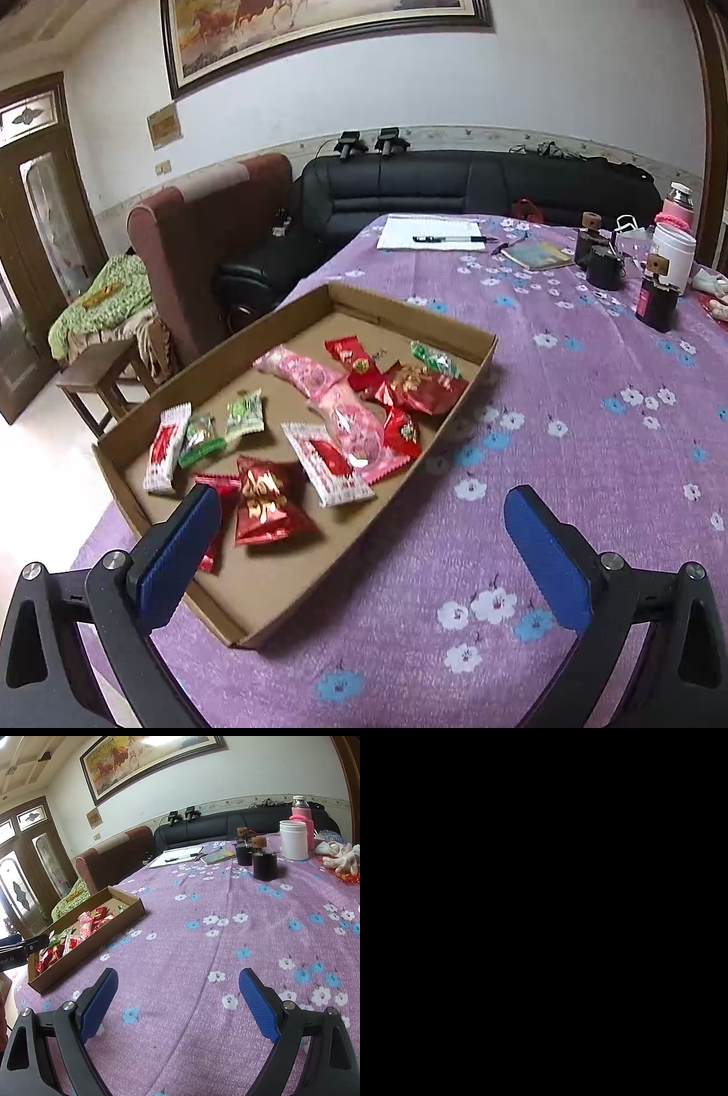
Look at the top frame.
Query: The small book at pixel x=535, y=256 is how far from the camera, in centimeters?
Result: 50.2 cm
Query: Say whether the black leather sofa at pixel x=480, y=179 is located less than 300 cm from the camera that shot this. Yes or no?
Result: yes
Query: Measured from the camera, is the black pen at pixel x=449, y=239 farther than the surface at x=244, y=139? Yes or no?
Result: no
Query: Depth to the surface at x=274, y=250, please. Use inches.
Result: 54.0 in
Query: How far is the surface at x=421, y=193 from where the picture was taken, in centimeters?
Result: 138.5 cm
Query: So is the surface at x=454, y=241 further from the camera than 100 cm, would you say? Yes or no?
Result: no
